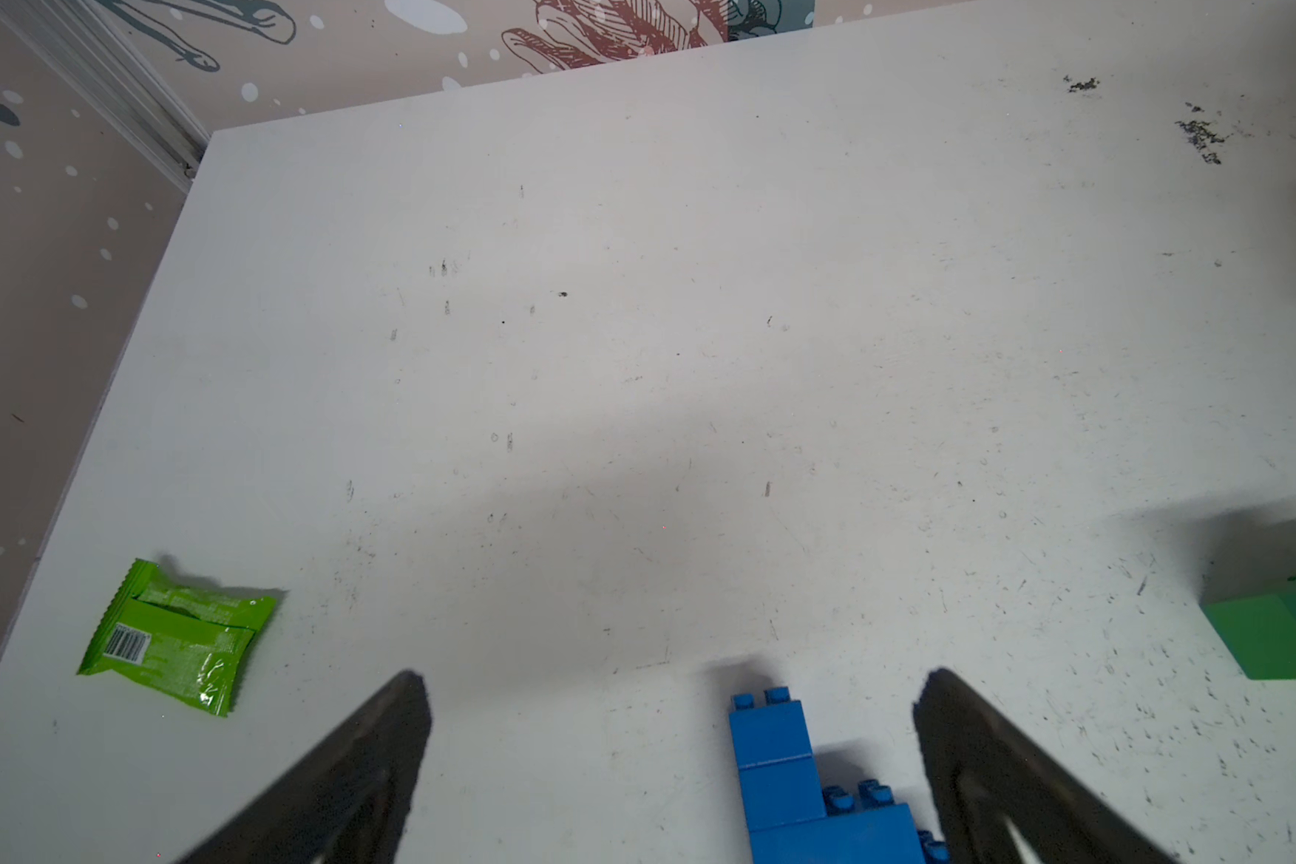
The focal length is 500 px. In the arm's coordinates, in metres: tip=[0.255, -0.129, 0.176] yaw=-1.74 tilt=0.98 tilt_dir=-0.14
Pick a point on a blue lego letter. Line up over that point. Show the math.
Blue lego letter: at (799, 785)
Where the gripper would land: (683, 701)
Error right in the image ≈ 0.046 m
Error up in the image ≈ -0.029 m
Image right, in the arm's axes = (cos(yaw), sin(yaw)) = (cos(-1.74), sin(-1.74)) = (-0.168, -0.986)
Image up, in the arm's axes = (-sin(yaw), cos(yaw)) = (0.986, -0.168)
Move = error right × image right + error up × image up = 0.046 × (-0.168, -0.986) + (-0.029) × (0.986, -0.168) = (-0.036, -0.040) m
Goal = tip + move = (0.255, -0.129) + (-0.036, -0.040) = (0.219, -0.169) m
Distance to move = √((-0.036)² + (-0.040)²) = 0.054 m
Lined up to begin with (within 0.02 m)? 0.054 ≥ 0.02, so no
